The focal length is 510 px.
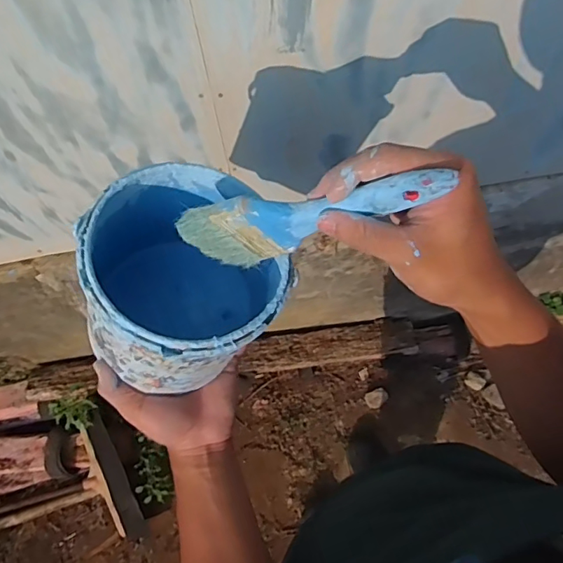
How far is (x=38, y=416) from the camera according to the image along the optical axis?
4.713 feet

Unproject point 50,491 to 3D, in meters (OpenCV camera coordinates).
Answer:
(-0.660, 0.600, 1.447)

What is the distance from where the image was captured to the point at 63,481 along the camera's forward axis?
1.417m

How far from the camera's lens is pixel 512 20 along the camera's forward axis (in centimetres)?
57.8

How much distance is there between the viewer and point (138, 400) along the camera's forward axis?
471mm

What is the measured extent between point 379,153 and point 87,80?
397 millimetres

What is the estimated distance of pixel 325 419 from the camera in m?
1.503

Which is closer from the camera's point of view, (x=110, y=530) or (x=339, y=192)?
(x=339, y=192)

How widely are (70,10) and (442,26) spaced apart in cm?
39.2

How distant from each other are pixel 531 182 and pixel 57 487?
1.431 metres

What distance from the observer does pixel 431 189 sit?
0.296 metres

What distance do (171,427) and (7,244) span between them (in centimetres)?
54.9

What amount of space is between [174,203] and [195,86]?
8.88 inches

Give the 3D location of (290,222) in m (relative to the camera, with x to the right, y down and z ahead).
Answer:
(0.006, -0.040, 0.342)

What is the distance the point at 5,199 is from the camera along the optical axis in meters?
0.730

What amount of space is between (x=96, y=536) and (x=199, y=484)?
3.947 ft

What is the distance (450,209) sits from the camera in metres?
0.307

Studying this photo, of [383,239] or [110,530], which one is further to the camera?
[110,530]

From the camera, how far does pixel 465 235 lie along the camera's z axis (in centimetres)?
31.4

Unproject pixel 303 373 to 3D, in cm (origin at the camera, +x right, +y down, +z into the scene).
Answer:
(6.5, 27.3, 149.8)

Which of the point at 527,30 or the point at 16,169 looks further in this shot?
the point at 16,169

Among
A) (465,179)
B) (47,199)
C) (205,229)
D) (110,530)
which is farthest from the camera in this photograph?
(110,530)

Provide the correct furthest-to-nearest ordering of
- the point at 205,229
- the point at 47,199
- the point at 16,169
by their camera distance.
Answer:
1. the point at 47,199
2. the point at 16,169
3. the point at 205,229
